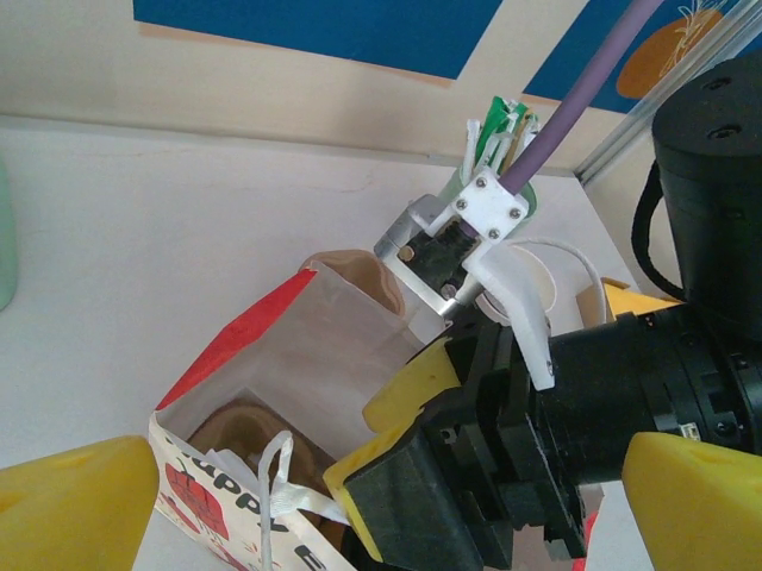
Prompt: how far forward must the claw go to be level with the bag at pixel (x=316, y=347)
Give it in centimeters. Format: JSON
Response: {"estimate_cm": 20.1}

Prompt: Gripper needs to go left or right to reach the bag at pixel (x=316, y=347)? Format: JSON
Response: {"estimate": "left"}

